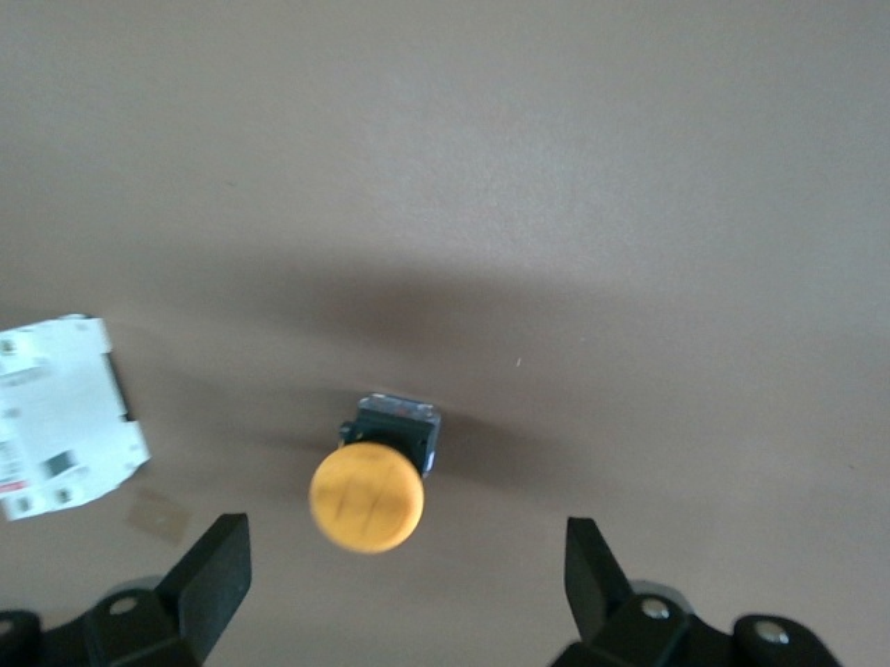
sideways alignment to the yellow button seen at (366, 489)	0.016 meters left
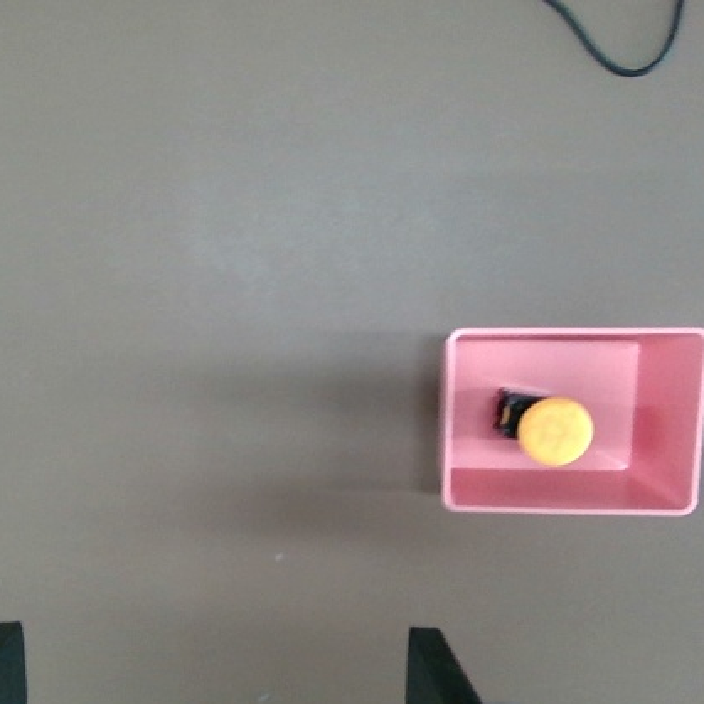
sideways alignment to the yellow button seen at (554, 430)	0.172 meters right
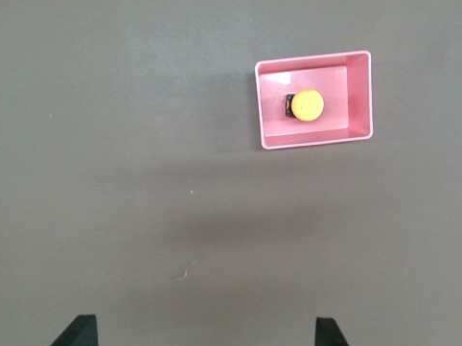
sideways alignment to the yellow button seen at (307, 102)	0.103 meters right
